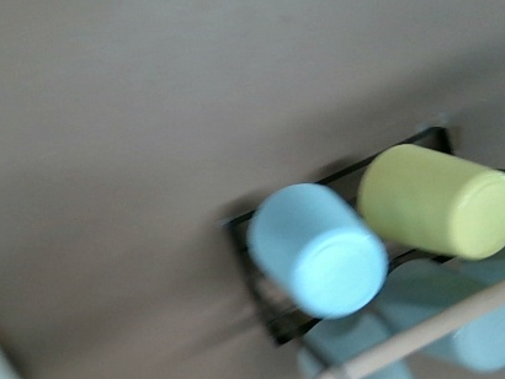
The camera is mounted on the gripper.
> To stop the yellow cup at (426, 199) from being pushed sideways into the light blue cup at (308, 240), which side of the yellow cup at (426, 199) should a stopper go on, left or right, as the camera sees it?
left
> Of the light blue cup at (308, 240) and the yellow cup at (426, 199), how many sit further left in the photo than the yellow cup at (426, 199): none or one?
one
